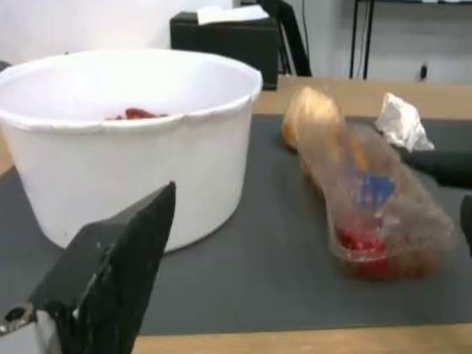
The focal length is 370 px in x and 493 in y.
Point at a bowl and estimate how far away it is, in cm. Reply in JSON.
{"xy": [86, 164], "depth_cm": 24.5}
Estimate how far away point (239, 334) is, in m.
0.244
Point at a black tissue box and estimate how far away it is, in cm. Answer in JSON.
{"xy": [248, 42], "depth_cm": 68.5}
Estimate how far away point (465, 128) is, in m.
0.591
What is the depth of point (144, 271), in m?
0.104
